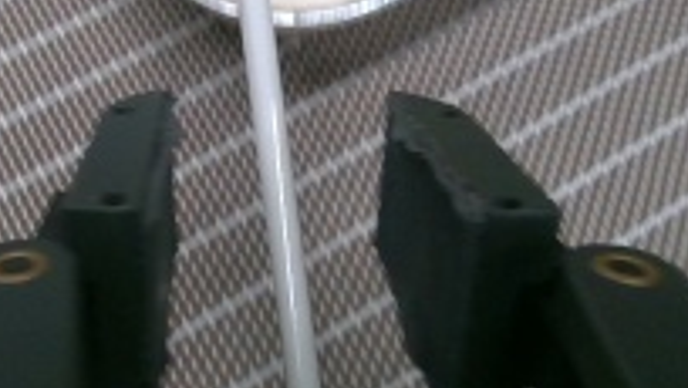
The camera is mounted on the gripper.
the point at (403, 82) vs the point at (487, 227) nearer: The point at (487, 227).
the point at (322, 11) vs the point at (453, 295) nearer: The point at (453, 295).
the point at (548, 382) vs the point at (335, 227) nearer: The point at (548, 382).
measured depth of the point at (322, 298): 128 millimetres.
